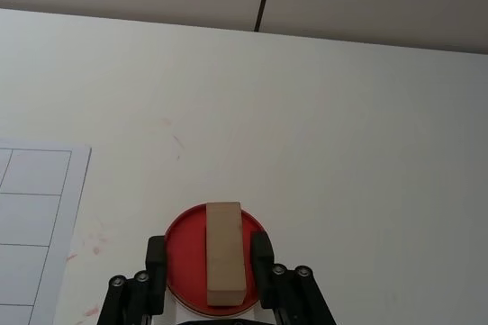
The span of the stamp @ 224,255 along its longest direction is 2.1 in.
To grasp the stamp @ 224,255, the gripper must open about 0.7 in.
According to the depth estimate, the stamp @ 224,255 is 6.9 in from the camera.
